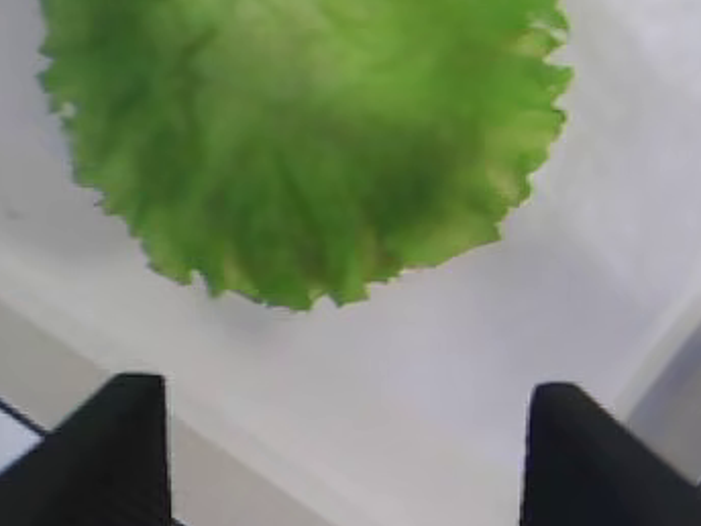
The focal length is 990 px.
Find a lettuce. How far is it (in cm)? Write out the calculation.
Position in the image: (306, 23)
Edge pixels: (47, 38), (563, 38)
Size in pixels = 563 - 47 = 516 px
Real size ≈ 11.3 cm
Depth = focal length · real size / size in pixels = 990 · 11.3 / 516 = 21.7 cm
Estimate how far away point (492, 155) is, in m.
0.208
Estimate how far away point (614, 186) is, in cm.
22.0
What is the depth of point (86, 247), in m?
0.254
